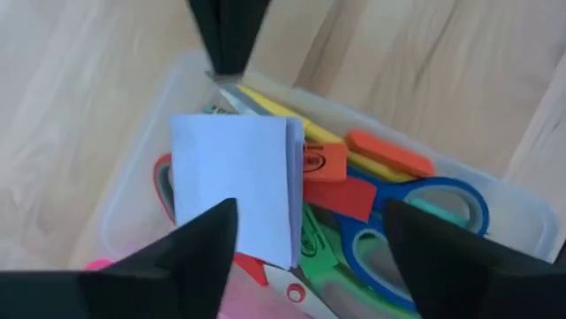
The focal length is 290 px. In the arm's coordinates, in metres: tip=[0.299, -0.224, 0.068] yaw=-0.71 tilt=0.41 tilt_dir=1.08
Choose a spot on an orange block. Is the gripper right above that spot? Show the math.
Orange block: pixel (323, 164)
Going straight down, the gripper lands at: (312, 202)
Offset right in the picture ≈ 0.006 m
Offset up in the picture ≈ 0.019 m
Picture right, in the arm's axes = (cos(yaw), sin(yaw)) = (cos(-0.71), sin(-0.71)) = (0.758, -0.652)
Picture up, in the arm's axes = (-sin(yaw), cos(yaw)) = (0.652, 0.758)
Move = offset right * picture right + offset up * picture up = 0.006 * (0.758, -0.652) + 0.019 * (0.652, 0.758) = (0.017, 0.010) m
Target = tip + move = (0.299, -0.224) + (0.017, 0.010) = (0.316, -0.214) m
Distance to move = sqrt(0.017^2 + 0.010^2) = 0.01972 m
Lined up (within 0.02 m)? 0.01972 < 0.02, so yes
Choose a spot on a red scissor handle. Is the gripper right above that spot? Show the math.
Red scissor handle: pixel (163, 177)
Going straight down, the gripper lands at: (312, 202)
Offset right in the picture ≈ -0.098 m
Offset up in the picture ≈ 0.014 m
Picture right, in the arm's axes = (cos(yaw), sin(yaw)) = (cos(-0.71), sin(-0.71)) = (0.758, -0.652)
Picture up, in the arm's axes = (-sin(yaw), cos(yaw)) = (0.652, 0.758)
Move = offset right * picture right + offset up * picture up = -0.098 * (0.758, -0.652) + 0.014 * (0.652, 0.758) = (-0.065, 0.075) m
Target = tip + move = (0.299, -0.224) + (-0.065, 0.075) = (0.234, -0.149) m
Distance to move = sqrt((-0.065)^2 + 0.075^2) = 0.099 m
Lined up (within 0.02 m)? 0.099 >= 0.02, so no
